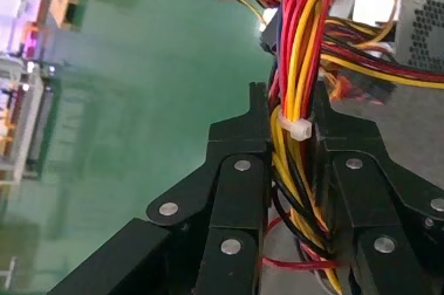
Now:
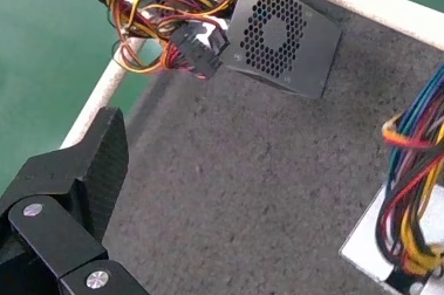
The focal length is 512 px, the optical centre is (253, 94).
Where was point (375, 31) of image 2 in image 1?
out of view
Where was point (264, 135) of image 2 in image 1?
[439, 138]
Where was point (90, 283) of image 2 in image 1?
on the gripper
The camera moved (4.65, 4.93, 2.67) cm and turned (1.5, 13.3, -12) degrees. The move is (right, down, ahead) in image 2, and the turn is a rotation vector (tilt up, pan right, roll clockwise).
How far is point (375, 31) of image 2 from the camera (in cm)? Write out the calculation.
Match in image 1: out of view, so can't triangulate
Estimated depth ≈ 54.2 cm
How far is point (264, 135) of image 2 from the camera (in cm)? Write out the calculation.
Match in image 1: (439, 138)
Lens distortion: small
Without the rotation = (439, 138) rotated by (-1.5, -13.3, 12) degrees = (300, 173)
Parallax in y = 173 - 135 = 38 px
Pixels from centre = 173 - 94 = 79 px
Depth = (focal length * move down - pixels from centre * move ahead) / parallax = (512 * 4.93 - 79 * 2.67) / 38 = (2524.16 - 210.93) / 38 = 2313.23 / 38 = 60.9 cm
